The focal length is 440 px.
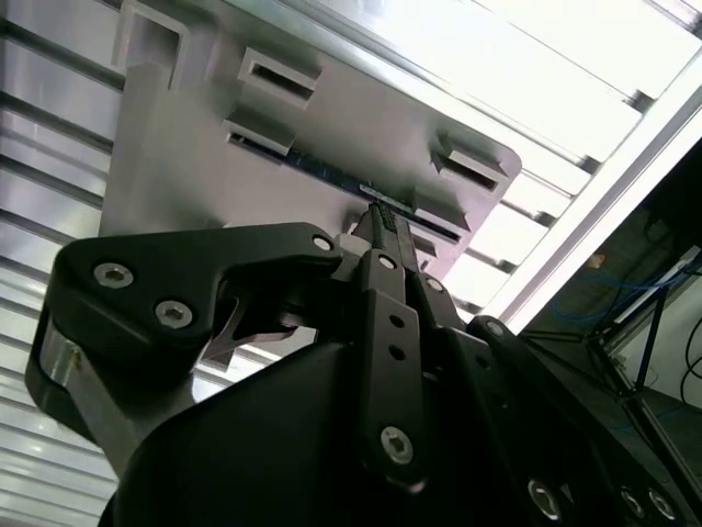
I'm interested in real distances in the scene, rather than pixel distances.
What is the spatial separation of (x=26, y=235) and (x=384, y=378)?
1.026 feet

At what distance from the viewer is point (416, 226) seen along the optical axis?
0.241 meters

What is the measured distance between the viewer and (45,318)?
0.256 ft

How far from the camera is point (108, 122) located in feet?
0.817

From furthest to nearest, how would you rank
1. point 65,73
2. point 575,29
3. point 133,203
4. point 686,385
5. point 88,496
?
point 686,385
point 88,496
point 133,203
point 65,73
point 575,29

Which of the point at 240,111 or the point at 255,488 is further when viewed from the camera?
the point at 240,111

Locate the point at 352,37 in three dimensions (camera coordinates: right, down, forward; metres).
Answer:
(0.002, -0.113, 0.220)

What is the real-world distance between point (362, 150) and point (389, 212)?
3.28 inches

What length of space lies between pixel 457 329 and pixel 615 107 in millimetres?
193

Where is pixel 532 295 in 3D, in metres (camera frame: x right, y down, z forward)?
(0.127, 0.025, 0.300)

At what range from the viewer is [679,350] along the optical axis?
1.220 m

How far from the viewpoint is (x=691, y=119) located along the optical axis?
234 mm

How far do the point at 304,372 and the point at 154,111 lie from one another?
21.3 cm

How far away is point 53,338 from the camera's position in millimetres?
77

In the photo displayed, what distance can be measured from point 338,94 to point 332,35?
0.028m

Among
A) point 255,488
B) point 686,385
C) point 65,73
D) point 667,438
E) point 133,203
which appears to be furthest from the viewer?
point 686,385

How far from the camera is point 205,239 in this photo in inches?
3.83

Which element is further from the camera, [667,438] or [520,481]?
[667,438]

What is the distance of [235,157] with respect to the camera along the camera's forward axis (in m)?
0.250

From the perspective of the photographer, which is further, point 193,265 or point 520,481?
point 193,265

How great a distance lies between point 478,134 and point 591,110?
6.2 centimetres

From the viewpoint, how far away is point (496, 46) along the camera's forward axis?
218 mm

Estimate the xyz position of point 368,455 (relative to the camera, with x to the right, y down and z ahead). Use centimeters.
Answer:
(0.3, 2.8, 6.2)
